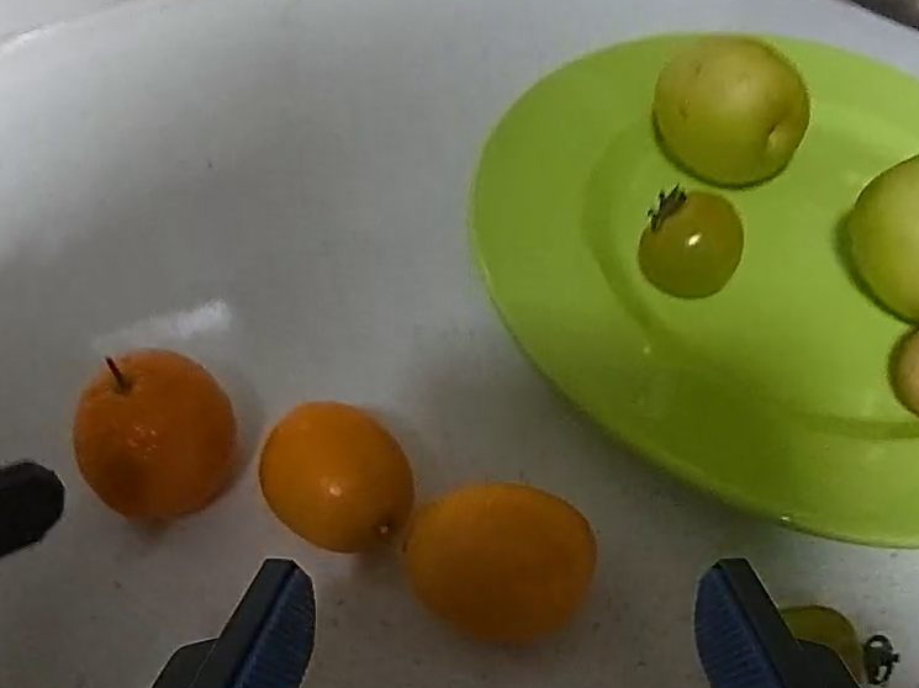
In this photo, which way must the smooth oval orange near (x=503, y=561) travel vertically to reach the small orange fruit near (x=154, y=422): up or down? Up.
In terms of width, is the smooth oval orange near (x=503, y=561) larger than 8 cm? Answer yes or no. No.
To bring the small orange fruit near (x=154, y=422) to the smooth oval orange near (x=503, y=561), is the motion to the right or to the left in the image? Right.
